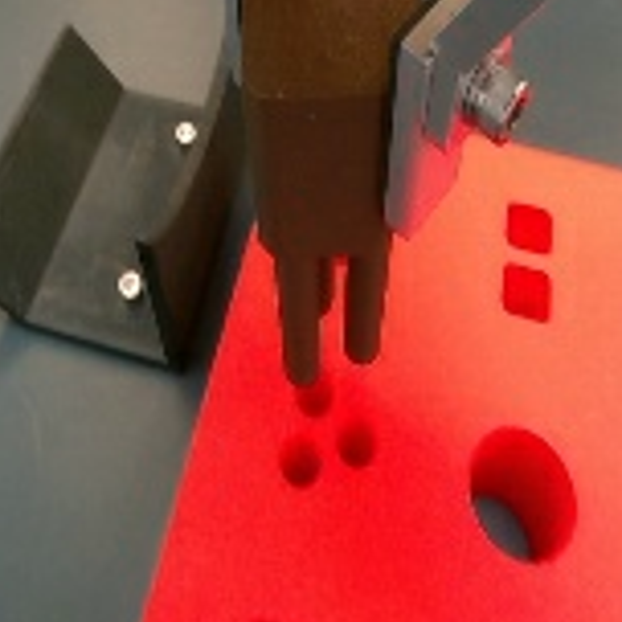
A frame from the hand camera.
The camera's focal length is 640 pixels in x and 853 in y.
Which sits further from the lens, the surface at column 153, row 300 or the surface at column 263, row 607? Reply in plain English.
Of the surface at column 263, row 607 and the surface at column 153, row 300, the one with the larger depth is the surface at column 153, row 300.
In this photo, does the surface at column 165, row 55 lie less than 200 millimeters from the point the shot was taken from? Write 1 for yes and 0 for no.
0
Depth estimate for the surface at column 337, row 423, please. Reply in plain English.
The surface at column 337, row 423 is at a depth of 229 millimeters.
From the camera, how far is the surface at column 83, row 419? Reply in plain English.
Measured from the camera, the surface at column 83, row 419 is 281 millimeters away.
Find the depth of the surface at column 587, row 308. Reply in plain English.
The photo places the surface at column 587, row 308 at a depth of 249 millimeters.
